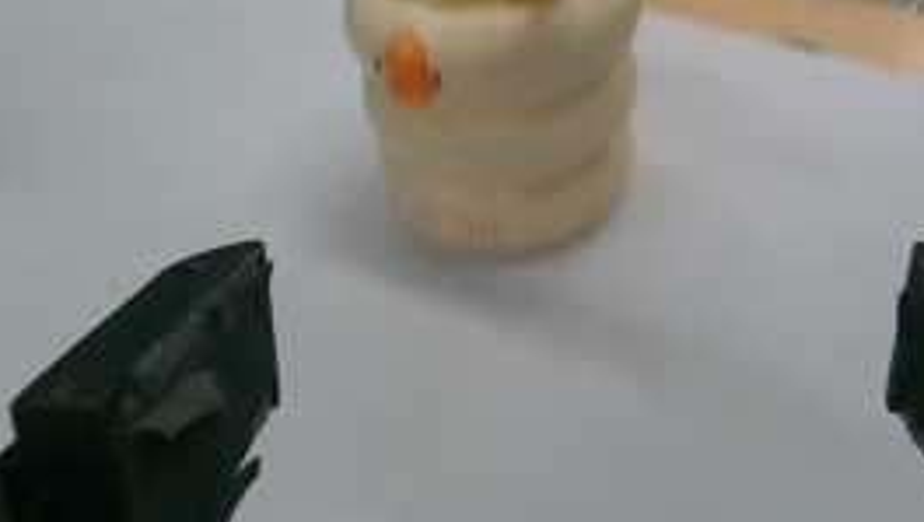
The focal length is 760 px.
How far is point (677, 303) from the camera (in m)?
0.270
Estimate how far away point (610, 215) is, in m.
0.303
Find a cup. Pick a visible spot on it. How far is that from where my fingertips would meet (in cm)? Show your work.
Where the fingertips would meet: pixel (569, 292), depth ≈ 11.2 cm
Cup: pixel (495, 75), depth ≈ 23.0 cm
Forward = object depth - fingertip depth = 23.0 - 11.2 = 11.8 cm
Right of the fingertips ≈ -1.3 cm
Down from the fingertips ≈ -5.9 cm
Distance = √(forward² + right² + down²) = √(11.8² + (-1.3)² + (-5.9)²) = 13.3 cm
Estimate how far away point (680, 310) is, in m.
0.267
